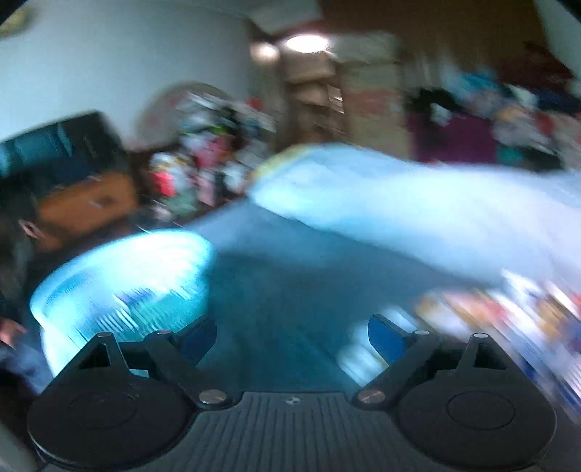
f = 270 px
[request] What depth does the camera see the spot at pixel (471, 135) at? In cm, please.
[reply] 133.7 cm
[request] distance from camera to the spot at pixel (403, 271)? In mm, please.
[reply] 562 mm
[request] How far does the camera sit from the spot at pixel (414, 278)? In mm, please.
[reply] 526 mm
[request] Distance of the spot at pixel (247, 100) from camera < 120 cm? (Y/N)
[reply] N
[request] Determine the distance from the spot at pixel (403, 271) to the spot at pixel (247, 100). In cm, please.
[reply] 253.1 cm
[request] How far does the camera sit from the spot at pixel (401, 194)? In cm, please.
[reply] 63.9 cm
